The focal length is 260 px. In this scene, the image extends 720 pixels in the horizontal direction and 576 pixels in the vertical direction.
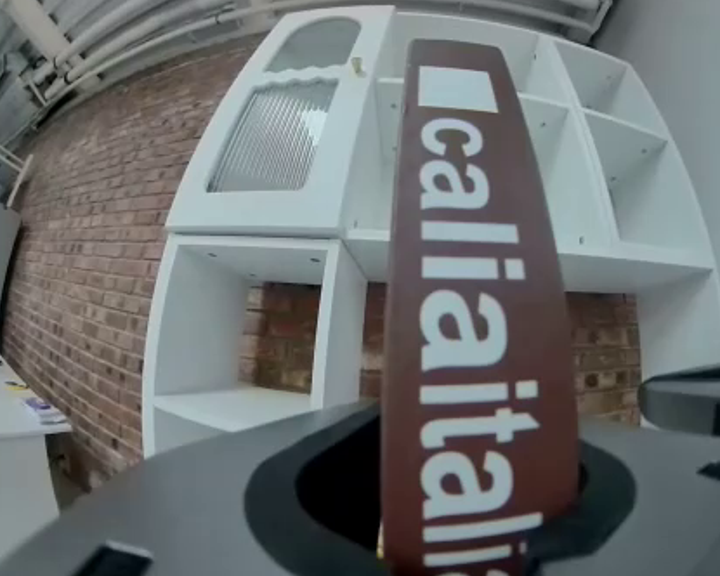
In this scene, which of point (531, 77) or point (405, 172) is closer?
point (405, 172)

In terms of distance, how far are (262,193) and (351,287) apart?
0.189 meters

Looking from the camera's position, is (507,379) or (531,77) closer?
(507,379)

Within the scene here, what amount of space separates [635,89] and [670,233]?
427mm

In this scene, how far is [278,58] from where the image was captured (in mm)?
466

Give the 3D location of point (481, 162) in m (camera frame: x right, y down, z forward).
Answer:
(0.039, -0.043, 0.075)

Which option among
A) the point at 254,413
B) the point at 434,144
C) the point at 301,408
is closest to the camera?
the point at 434,144

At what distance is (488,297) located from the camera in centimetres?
6.5

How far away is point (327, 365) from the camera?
12.37 inches

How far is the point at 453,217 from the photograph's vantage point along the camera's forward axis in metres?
0.072

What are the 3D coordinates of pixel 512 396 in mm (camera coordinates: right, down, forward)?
(37, 29, 57)

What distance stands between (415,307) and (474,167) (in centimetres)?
5.1

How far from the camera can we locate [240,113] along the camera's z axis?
16.79 inches

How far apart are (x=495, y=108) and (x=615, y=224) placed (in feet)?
1.261

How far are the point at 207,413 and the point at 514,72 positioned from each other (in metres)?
1.013

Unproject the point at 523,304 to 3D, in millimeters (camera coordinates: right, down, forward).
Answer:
(44, 5, 63)

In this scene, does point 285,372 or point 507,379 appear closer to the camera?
point 507,379

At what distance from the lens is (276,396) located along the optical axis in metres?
0.514

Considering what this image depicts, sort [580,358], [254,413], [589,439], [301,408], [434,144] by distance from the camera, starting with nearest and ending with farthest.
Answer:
[589,439] < [434,144] < [254,413] < [301,408] < [580,358]

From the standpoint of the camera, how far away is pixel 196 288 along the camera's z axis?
17.61 inches

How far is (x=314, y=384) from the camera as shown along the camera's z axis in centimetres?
30.8

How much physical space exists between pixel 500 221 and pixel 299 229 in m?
0.300

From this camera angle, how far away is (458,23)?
1.439 ft
